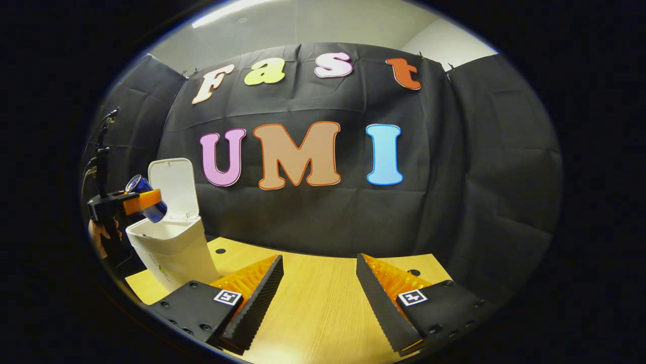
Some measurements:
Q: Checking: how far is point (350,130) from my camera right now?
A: 63.0 cm.
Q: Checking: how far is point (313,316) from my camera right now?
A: 33.7 cm.
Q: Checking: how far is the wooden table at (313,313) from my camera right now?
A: 34.7 cm.
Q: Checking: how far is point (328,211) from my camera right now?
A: 71.1 cm.
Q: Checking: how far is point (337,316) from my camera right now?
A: 33.3 cm.
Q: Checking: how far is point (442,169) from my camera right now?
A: 60.6 cm.
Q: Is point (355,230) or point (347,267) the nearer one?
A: Point (347,267).
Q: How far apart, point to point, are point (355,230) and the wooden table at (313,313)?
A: 45.2 cm.
